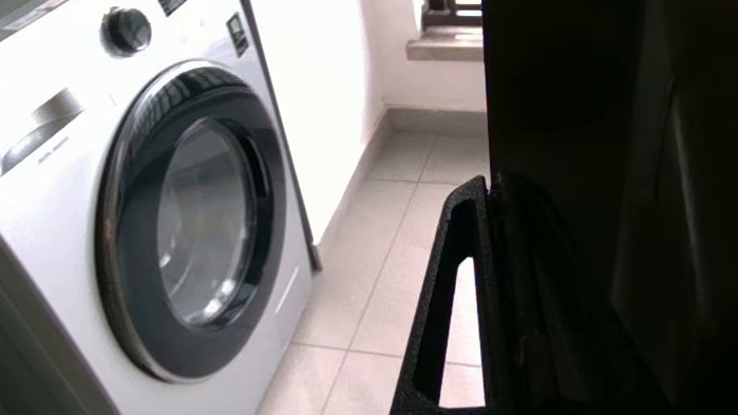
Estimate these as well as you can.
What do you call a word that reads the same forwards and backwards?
A palindrome
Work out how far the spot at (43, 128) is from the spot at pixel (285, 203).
Around 0.57 m.
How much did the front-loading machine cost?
I can't tell from the photo what the machine cost.
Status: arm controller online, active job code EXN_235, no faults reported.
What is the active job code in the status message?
The active job code is EXN_235.
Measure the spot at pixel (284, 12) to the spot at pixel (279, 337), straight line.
Around 0.65 m.
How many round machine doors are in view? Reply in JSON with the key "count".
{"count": 1}
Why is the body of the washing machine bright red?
The body of the washing machine isn't red; it's white.
